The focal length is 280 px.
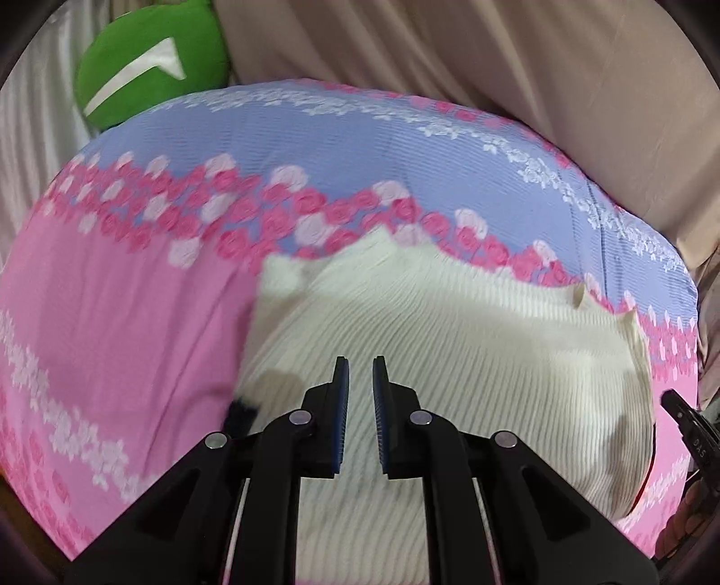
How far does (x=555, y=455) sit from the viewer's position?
143 millimetres

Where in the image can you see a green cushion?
(148, 62)

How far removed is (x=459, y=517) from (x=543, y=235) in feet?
1.103

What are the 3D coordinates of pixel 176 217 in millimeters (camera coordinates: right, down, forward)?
(-183, -76, 226)

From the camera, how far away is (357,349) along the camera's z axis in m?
0.164

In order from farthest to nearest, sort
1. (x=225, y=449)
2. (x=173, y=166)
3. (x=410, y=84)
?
1. (x=410, y=84)
2. (x=173, y=166)
3. (x=225, y=449)

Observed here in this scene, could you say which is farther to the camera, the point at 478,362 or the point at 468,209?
the point at 468,209

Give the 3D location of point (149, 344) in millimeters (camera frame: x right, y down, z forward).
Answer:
(-170, 41, 175)

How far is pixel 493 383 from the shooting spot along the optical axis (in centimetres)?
16.4

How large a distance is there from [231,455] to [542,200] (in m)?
0.406

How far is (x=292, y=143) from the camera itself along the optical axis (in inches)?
10.72

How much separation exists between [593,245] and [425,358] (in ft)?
1.116

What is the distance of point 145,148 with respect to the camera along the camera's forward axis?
260 mm

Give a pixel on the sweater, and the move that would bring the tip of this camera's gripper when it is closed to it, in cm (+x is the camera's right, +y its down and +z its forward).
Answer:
(449, 342), offset (6.1, -0.2, 4.7)

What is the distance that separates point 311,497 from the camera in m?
0.123

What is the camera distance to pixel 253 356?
0.149m

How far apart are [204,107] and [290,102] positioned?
0.136 metres

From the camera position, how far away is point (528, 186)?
30.0 cm
